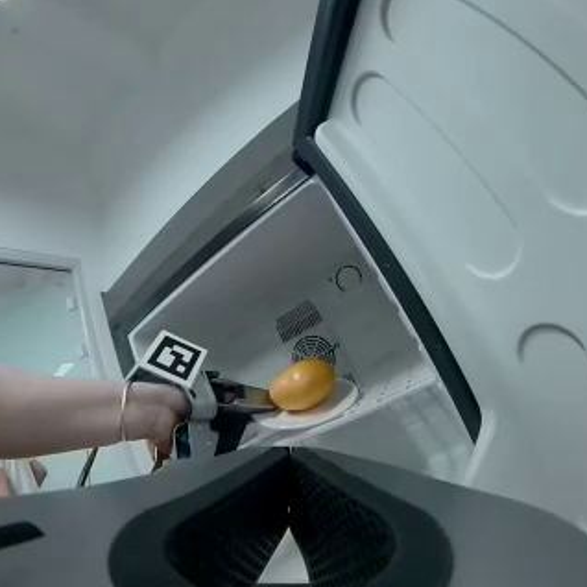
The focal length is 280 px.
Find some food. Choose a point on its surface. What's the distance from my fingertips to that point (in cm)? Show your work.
Where the fingertips would meet: pixel (270, 445), depth ≈ 10.7 cm
Food: pixel (307, 384), depth ≈ 35.3 cm
Ahead = object depth - fingertip depth = 35.3 - 10.7 = 24.6 cm
Right of the fingertips ≈ 3.2 cm
Down from the fingertips ≈ 3.9 cm
Total distance = √(ahead² + right² + down²) = √(24.6² + 3.2² + 3.9²) = 25.1 cm
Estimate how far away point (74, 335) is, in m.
1.523
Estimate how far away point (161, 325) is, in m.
0.418
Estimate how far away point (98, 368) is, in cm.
151.2
